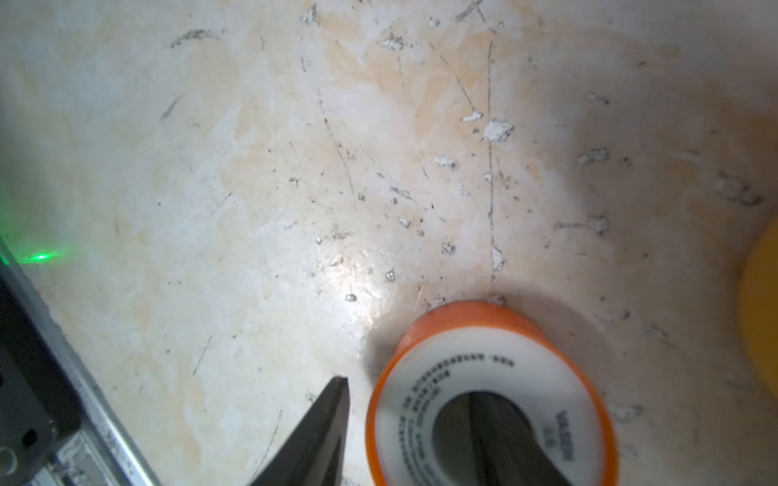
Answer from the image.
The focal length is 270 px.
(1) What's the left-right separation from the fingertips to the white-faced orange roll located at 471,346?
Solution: Estimate: 2.0 cm right.
